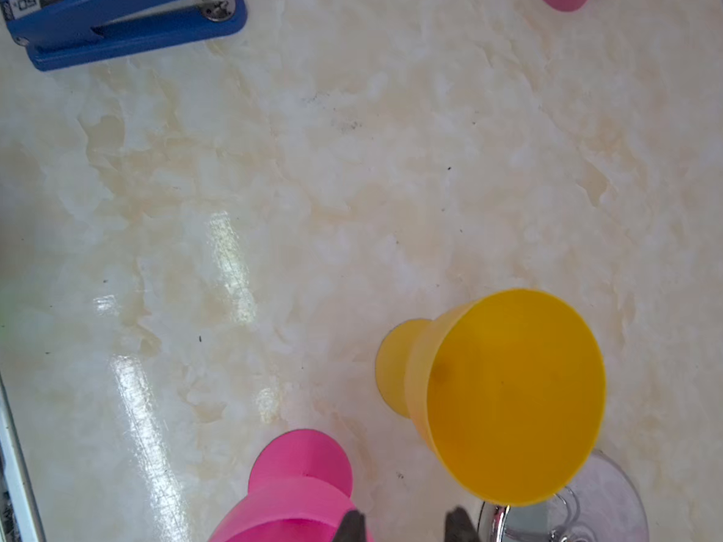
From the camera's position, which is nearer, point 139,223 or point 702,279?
point 139,223

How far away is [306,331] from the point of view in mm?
320

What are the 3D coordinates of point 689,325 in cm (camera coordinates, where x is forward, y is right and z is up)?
(35.8, 31.3, -4.9)

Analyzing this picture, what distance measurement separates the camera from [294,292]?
32.3cm

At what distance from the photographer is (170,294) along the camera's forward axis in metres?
0.31

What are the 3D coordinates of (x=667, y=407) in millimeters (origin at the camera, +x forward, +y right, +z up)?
(343, 283, -118)

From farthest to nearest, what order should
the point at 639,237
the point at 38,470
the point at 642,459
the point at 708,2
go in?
the point at 708,2
the point at 639,237
the point at 642,459
the point at 38,470

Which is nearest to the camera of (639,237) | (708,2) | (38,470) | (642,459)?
(38,470)

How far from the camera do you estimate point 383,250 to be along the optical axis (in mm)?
336

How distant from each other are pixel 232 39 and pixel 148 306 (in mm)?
205

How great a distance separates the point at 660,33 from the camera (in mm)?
402

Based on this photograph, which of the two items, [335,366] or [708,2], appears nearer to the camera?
[335,366]

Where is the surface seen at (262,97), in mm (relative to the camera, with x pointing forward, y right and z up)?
(344, -75, 127)

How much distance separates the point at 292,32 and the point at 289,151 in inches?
3.72

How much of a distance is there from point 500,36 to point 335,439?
0.36m

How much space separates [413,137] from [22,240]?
294 mm

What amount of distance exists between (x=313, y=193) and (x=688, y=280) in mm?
359

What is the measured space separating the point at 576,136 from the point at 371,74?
196mm

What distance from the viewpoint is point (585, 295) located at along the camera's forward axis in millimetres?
350

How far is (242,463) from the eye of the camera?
0.984 feet

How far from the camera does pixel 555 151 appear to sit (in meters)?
0.37

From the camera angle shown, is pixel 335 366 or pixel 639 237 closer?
pixel 335 366

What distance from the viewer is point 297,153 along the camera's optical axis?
1.117ft
